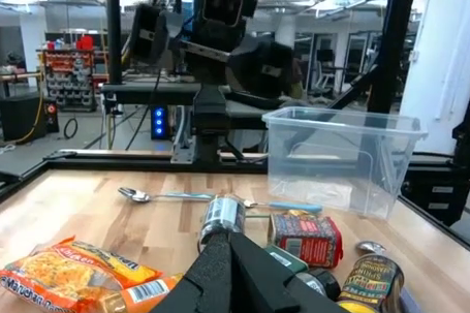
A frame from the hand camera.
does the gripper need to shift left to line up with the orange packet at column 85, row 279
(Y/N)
Y
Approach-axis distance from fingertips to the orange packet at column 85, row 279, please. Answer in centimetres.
18.0
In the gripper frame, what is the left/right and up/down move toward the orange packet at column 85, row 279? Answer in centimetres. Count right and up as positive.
(-11.8, -13.9)
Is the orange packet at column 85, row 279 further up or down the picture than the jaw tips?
down
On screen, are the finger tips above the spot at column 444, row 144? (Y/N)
N
